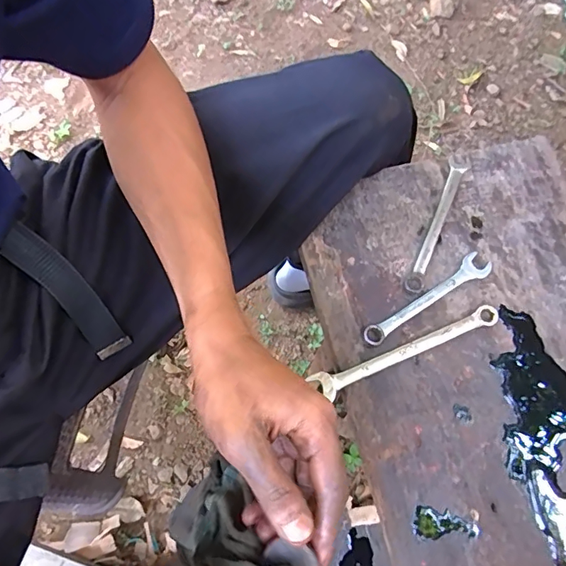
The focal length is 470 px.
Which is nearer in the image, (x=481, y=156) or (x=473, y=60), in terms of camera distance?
(x=481, y=156)

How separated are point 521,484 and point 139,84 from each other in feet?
1.41

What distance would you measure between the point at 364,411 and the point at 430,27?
108.3 centimetres

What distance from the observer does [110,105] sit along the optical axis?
35.6 cm

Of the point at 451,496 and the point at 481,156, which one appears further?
the point at 481,156

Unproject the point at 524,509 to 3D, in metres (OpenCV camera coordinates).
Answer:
(0.191, 0.179, 0.370)

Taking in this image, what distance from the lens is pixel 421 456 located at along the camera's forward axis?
0.38 metres

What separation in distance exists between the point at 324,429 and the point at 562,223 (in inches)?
14.02

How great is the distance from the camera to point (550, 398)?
1.322ft

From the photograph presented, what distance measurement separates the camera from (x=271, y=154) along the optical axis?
38.6 centimetres

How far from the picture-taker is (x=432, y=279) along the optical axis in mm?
440

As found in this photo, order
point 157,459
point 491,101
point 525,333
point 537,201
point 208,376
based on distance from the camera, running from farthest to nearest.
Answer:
1. point 491,101
2. point 157,459
3. point 537,201
4. point 525,333
5. point 208,376

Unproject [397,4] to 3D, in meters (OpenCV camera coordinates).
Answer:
(0.284, -0.690, 1.161)

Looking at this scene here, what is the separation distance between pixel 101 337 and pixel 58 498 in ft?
0.97

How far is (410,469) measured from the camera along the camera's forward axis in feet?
1.25

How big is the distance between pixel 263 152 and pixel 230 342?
0.18m

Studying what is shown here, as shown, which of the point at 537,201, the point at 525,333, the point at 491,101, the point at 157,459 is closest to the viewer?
the point at 525,333

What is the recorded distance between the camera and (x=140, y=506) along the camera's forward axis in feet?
2.46

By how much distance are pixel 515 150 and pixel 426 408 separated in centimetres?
28.9

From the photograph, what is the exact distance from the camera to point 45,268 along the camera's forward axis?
384 millimetres

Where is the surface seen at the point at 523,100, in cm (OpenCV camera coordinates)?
(55.7, -42.2, 108.2)

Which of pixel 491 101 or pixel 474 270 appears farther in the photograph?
pixel 491 101

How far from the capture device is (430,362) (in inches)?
16.27
